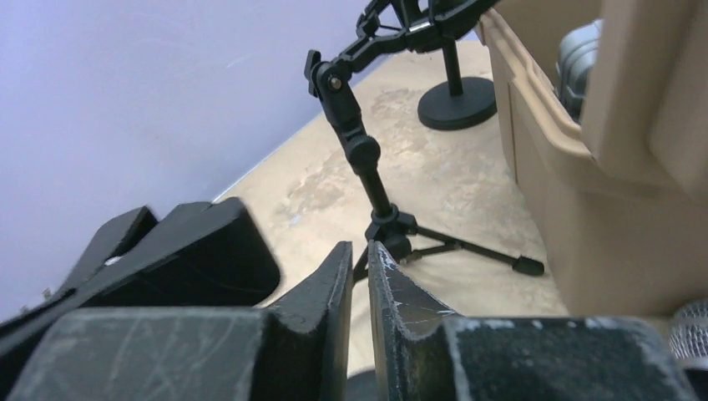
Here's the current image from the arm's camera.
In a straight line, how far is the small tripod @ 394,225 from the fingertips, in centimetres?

14.0 centimetres.

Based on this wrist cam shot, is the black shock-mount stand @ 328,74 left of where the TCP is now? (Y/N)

Y.

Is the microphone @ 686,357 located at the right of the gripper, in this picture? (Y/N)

Y.

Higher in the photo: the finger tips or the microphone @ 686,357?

The finger tips.

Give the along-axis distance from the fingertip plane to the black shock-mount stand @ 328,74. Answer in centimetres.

11.4 centimetres.

